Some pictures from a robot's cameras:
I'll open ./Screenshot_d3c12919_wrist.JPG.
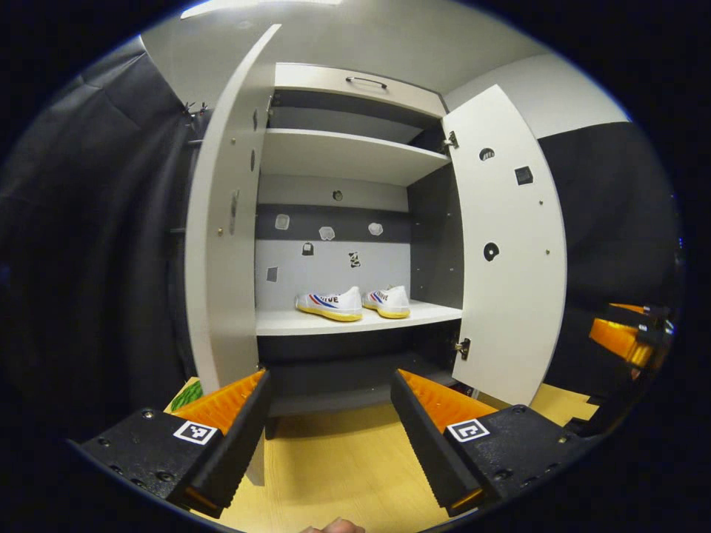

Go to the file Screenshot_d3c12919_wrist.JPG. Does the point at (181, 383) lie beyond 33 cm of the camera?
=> yes
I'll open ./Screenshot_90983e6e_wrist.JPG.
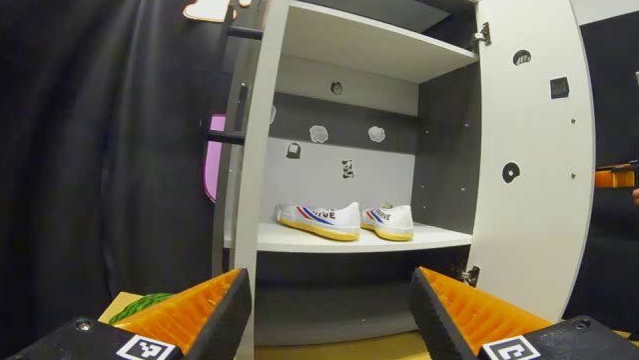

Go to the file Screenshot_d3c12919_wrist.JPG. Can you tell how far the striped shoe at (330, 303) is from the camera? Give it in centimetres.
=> The striped shoe at (330, 303) is at a depth of 45.9 cm.
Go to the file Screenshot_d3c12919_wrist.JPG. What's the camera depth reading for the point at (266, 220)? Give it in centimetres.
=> From where the picture was taken, the point at (266, 220) is about 62.2 cm away.
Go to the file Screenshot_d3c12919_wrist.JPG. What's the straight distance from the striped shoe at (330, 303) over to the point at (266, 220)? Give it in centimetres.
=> As the crow flies, the striped shoe at (330, 303) to the point at (266, 220) is 34.8 cm.
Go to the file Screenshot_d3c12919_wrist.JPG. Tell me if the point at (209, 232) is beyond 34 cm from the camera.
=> no
